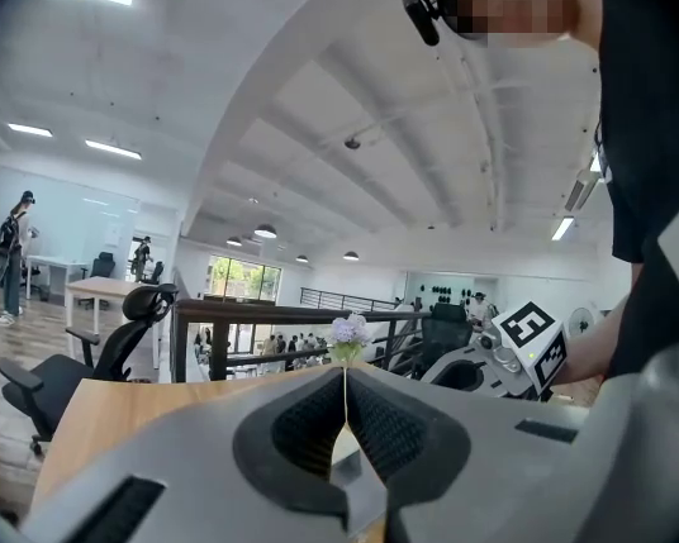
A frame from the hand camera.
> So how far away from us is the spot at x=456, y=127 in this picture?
~2.12 metres
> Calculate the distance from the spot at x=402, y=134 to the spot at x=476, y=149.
~1.24 metres
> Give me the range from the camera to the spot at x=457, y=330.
~1.66 metres
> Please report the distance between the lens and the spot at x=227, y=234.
~6.03 metres
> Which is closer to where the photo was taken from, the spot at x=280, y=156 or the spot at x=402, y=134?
the spot at x=402, y=134
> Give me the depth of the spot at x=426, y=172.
~3.38 metres
